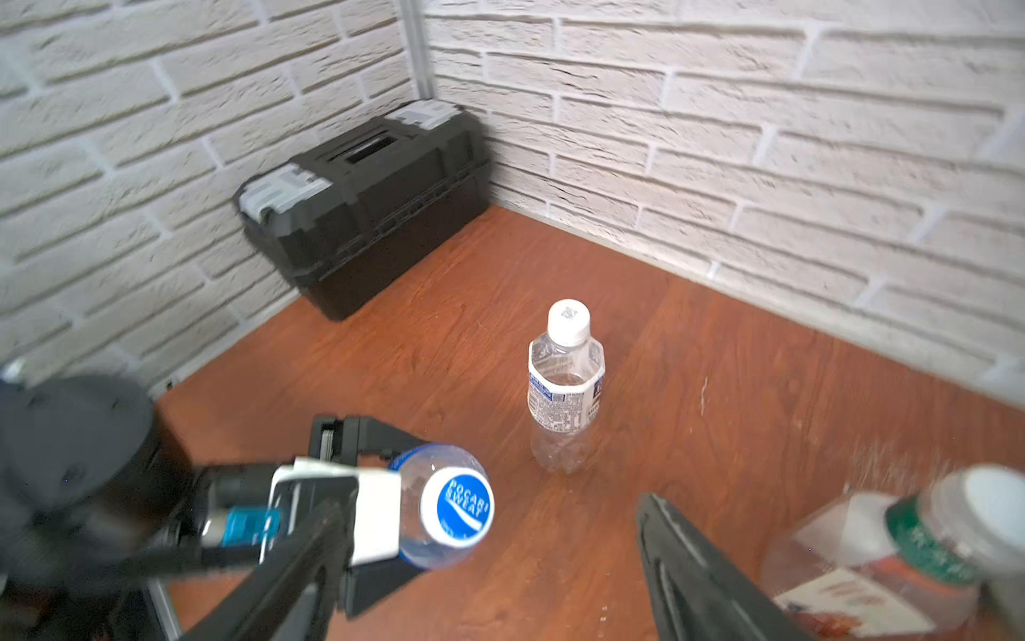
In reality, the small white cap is 34 mm wide.
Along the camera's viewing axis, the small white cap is 295 mm out.
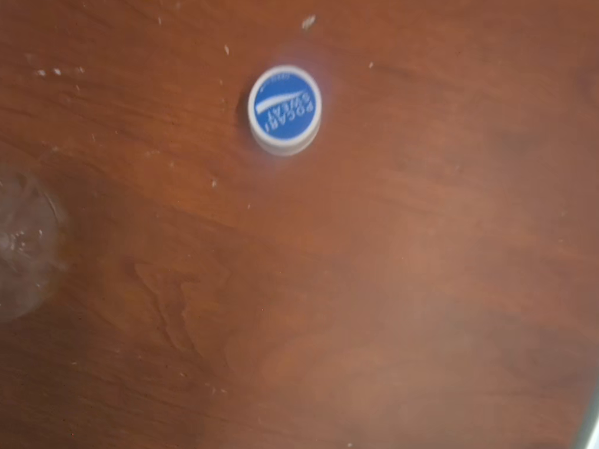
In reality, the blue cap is 32 mm wide.
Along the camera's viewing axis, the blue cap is 166 mm out.
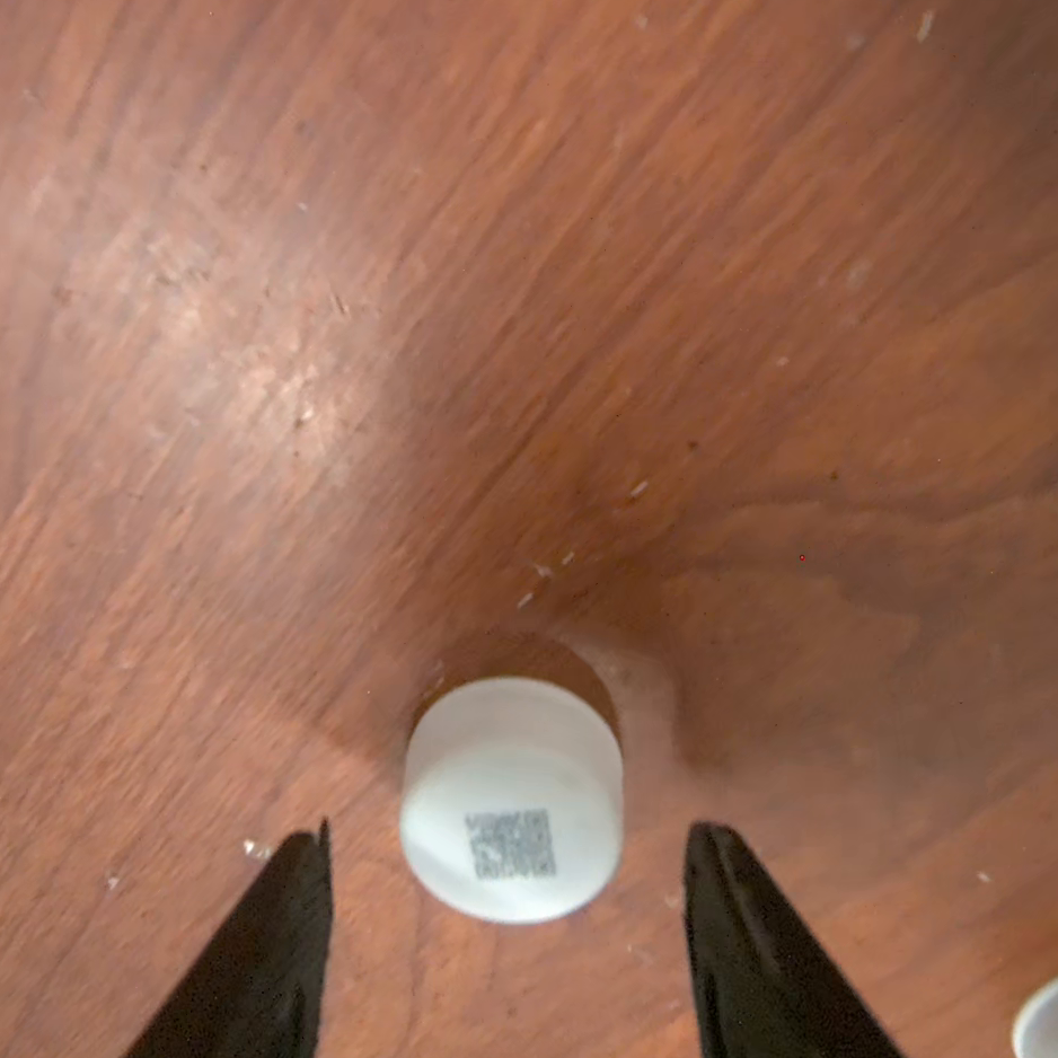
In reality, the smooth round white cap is 27 mm wide.
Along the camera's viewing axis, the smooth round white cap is 89 mm out.
